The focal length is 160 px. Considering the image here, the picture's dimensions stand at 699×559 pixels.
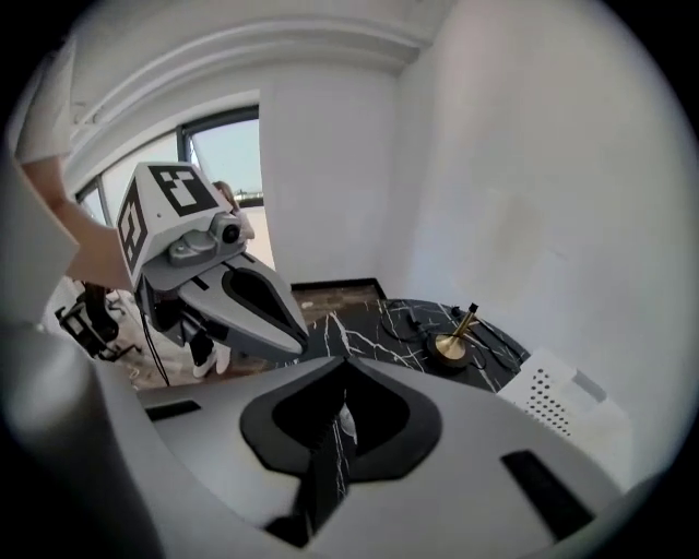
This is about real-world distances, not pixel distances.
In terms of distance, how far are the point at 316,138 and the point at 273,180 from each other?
474mm

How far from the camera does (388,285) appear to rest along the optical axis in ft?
5.104

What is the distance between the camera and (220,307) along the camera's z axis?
0.319 feet

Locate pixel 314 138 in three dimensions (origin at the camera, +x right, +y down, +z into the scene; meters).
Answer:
(-0.276, -1.069, 1.027)

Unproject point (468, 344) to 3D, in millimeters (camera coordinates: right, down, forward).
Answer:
(312, 177, 367)

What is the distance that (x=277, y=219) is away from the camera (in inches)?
52.70

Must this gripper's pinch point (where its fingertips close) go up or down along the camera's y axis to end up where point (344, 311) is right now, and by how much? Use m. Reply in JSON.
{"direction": "down", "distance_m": 0.054}

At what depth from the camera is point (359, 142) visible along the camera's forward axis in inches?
43.37

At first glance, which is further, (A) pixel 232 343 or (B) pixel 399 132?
(B) pixel 399 132

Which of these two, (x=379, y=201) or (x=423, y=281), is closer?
(x=423, y=281)

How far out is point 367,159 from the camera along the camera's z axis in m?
1.190

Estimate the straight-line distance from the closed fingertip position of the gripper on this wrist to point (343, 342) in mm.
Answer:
330

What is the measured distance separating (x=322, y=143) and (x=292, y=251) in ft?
3.212

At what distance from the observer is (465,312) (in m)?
0.503

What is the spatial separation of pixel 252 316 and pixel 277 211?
56.73 inches

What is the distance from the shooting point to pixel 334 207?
4.516 ft

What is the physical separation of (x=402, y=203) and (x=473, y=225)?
0.688 metres

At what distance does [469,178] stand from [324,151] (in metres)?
1.054

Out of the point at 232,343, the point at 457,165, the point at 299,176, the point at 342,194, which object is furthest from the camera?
the point at 342,194

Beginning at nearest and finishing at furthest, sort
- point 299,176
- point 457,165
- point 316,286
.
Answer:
point 457,165 → point 299,176 → point 316,286

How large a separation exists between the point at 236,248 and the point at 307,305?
5.013ft

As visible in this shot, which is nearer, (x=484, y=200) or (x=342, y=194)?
(x=484, y=200)

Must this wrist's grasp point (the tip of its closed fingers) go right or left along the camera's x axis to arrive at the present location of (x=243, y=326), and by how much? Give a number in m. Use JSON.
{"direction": "left", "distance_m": 0.067}

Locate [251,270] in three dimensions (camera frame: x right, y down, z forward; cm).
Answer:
(-9.4, -0.7, 14.4)

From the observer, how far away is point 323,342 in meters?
0.415

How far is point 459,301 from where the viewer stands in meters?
0.694

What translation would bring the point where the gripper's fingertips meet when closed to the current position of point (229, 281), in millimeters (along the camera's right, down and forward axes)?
(-92, -50, 12)
